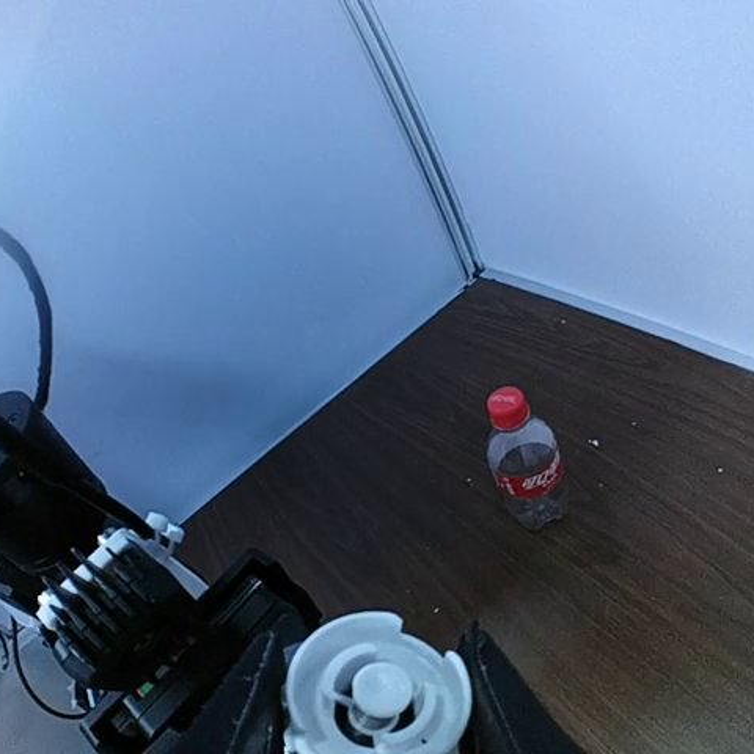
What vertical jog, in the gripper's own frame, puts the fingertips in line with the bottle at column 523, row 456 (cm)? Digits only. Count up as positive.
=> -14.2
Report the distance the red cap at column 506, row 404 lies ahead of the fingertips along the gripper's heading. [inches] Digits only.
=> 11.6
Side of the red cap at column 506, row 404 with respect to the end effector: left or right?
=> right
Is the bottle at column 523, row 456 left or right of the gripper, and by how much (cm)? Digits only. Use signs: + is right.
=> 12.9
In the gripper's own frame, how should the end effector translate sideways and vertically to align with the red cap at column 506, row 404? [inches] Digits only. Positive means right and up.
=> (4.2, -3.7)
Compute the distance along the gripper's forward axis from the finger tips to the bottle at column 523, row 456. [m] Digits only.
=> 0.294
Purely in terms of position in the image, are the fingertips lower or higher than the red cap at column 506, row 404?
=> lower
